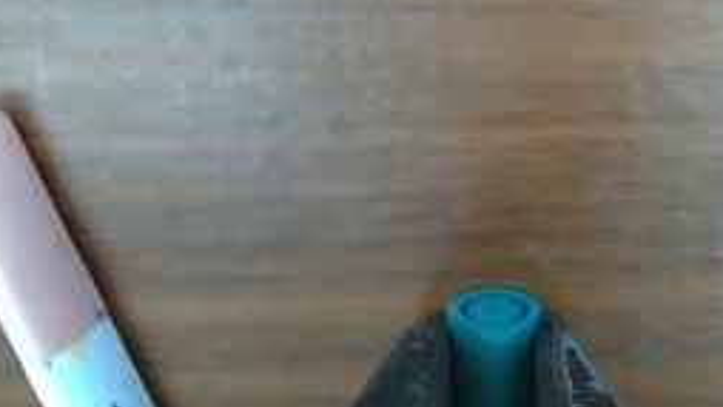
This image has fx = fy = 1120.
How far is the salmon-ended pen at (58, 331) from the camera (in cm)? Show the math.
Physical size ≈ 1.2 cm
Edge pixels: (16, 353), (104, 308)
Size in pixels = √((104 − 16)² + (353 − 308)²) = 99 px
Depth = focal length × physical size / size in pixels = 1120 × 1.2 / 99 = 13.6 cm
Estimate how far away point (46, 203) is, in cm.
14.2
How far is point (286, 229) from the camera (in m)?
0.14
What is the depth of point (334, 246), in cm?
14.6
